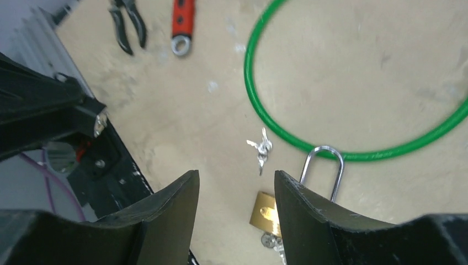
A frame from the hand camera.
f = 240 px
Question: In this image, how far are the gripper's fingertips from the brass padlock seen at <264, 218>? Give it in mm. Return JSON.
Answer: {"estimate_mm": 183}

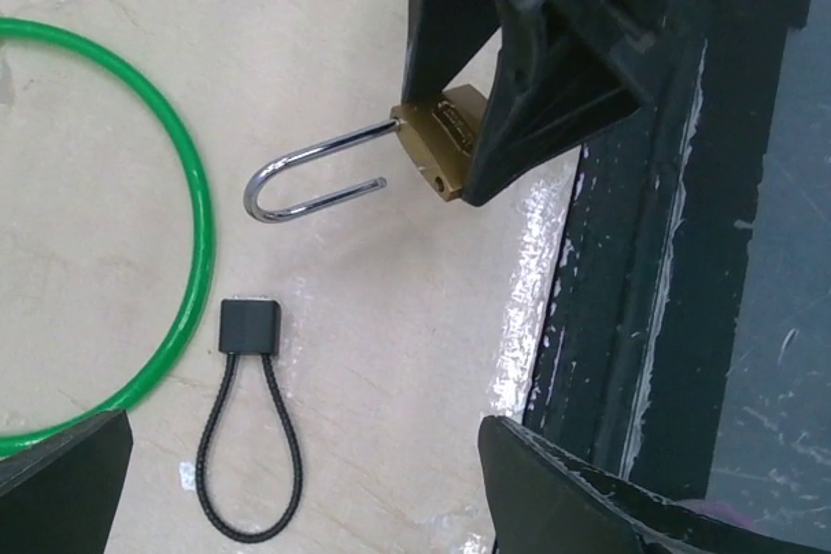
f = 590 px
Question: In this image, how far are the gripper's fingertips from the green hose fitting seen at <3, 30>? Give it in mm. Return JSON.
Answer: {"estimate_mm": 383}

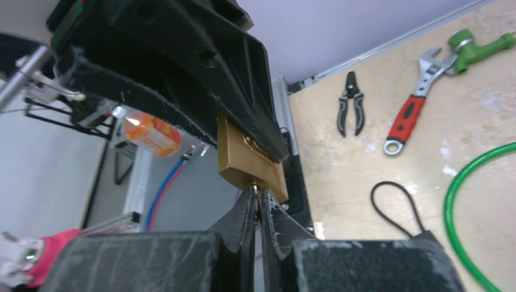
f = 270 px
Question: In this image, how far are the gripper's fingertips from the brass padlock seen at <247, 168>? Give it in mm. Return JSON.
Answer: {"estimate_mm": 18}

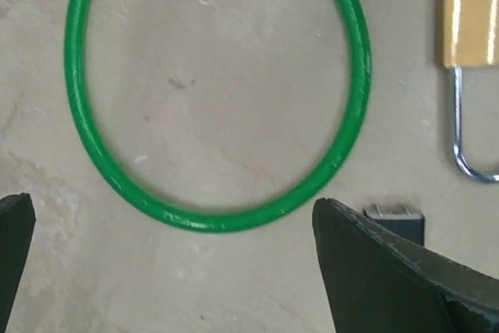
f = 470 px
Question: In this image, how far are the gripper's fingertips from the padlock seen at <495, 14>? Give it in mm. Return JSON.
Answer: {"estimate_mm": 220}

